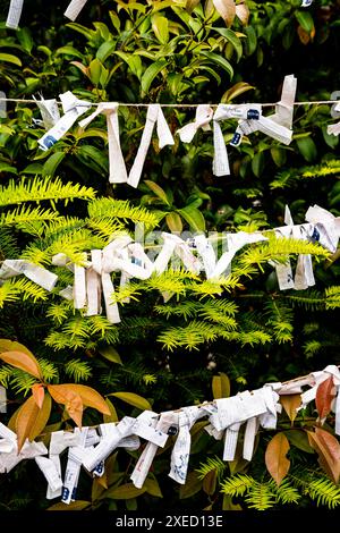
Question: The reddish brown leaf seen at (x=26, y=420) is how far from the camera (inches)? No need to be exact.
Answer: It's roughly 50 in from the lens.

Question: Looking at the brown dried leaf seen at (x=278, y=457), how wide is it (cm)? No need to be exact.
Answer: I'd estimate 3 cm.

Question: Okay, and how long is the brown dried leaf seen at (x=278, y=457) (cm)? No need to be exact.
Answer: It's about 6 cm long.

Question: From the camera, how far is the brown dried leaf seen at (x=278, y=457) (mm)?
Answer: The depth is 1361 mm.

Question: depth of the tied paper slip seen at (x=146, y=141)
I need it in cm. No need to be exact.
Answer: Close to 143 cm.

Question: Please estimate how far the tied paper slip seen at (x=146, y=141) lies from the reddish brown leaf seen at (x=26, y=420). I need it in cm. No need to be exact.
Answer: About 40 cm.

